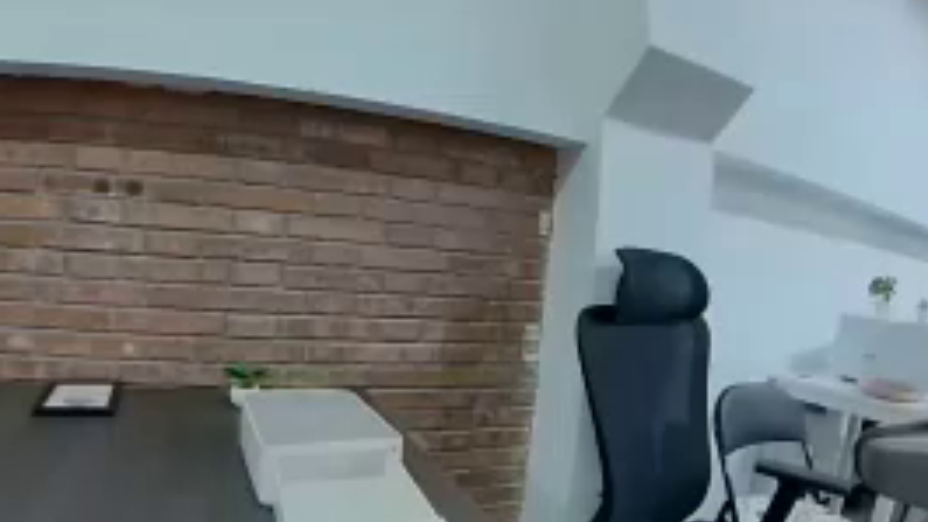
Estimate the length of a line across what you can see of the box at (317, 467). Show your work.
Real size: about 21.0 cm
Opposite edges: (250, 475), (403, 457)
Size in pixels = sqrt((403 - 250)^2 + (475 - 457)^2) = 154 px
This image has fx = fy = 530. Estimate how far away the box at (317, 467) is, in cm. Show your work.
Depth = focal length * real size / size in pixels = 530 * 21.0 / 154 = 72.3 cm
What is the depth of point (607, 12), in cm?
116.5
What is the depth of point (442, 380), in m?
1.351
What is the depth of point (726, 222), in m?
1.631
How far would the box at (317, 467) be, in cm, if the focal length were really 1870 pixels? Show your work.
Depth = focal length * real size / size in pixels = 1870 * 21.0 / 154 = 255.0 cm
